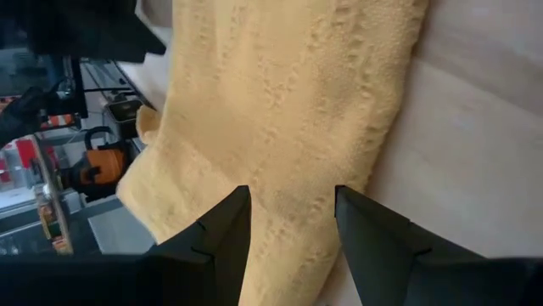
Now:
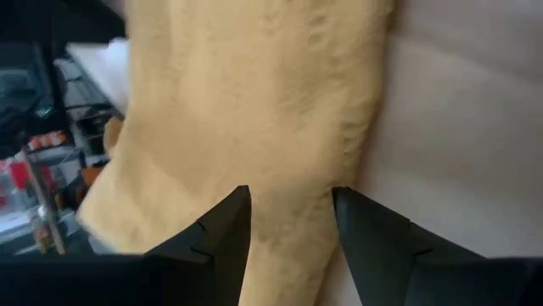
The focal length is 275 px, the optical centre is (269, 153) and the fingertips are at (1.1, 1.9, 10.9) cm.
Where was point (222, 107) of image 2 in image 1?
[258, 105]
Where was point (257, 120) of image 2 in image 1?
[291, 119]
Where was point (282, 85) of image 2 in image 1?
[318, 92]
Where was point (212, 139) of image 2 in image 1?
[247, 132]
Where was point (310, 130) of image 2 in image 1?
[340, 131]
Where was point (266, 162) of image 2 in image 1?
[297, 155]
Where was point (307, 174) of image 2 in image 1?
[335, 167]
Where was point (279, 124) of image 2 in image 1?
[313, 124]
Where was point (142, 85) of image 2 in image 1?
[182, 78]
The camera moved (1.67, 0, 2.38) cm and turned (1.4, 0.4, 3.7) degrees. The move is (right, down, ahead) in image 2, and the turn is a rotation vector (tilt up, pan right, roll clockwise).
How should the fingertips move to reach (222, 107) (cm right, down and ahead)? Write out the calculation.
Match in image 1: (258, 105)
Lens distortion: small
Without the rotation = (258, 105) rotated by (-1.4, -0.4, -3.7) degrees = (253, 113)
Disparity in x = 253 - 222 = 31 px
Pixels from centre = 253 - 269 = -16 px
Depth = (focal length * move right - pixels from centre * move ahead) / disparity = (275 * 1.67 - (-16) * 2.38) / 31 = (459.25 - (-38.08)) / 31 = 497.33 / 31 = 16.0 cm
Right of the camera = (x - centre x) * depth / focal length = (222 - 269) * 16.0 / 275 = -2.7 cm
Down from the camera = (y - centre y) * depth / focal length = (107 - 153) * 16.0 / 275 = -2.7 cm
From the fingertips = (right, down, depth) - fingertips = (-2.7, -2.7, 16.0) - (1.1, 1.9, 10.9) = (-3.8, -4.6, 5.1) cm
Is that point where the fingertips would close? no
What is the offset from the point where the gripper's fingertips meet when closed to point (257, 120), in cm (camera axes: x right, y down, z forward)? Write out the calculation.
Match in image 1: (291, 119)
Lens distortion: small
Without the rotation = (291, 119) rotated by (-1.4, -0.4, -3.7) degrees = (287, 125)
Disparity in x = 287 - 257 = 30 px
Pixels from centre = 287 - 269 = 18 px
Depth = (focal length * move right - pixels from centre * move ahead) / disparity = (275 * 1.67 - 18 * 2.38) / 30 = (459.25 - 42.84) / 30 = 416.41 / 30 = 13.9 cm
Right of the camera = (x - centre x) * depth / focal length = (257 - 269) * 13.9 / 275 = -0.6 cm
Down from the camera = (y - centre y) * depth / focal length = (120 - 153) * 13.9 / 275 = -1.7 cm
From the fingertips = (right, down, depth) - fingertips = (-0.6, -1.7, 13.9) - (1.1, 1.9, 10.9) = (-1.7, -3.6, 3.0) cm
Is that point where the fingertips would close? no
